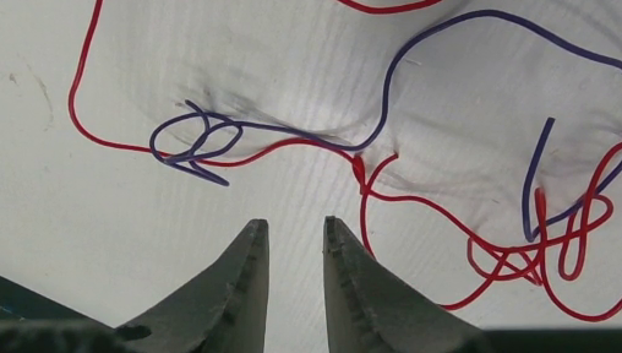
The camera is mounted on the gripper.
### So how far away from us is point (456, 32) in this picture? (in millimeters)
Around 157 mm.

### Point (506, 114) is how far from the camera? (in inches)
Around 6.7 in.

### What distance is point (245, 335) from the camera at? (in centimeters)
Around 8.7 cm.

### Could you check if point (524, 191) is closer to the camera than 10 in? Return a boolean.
True

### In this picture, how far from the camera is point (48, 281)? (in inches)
Around 15.1 in.

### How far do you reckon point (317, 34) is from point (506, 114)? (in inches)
Around 2.6 in.

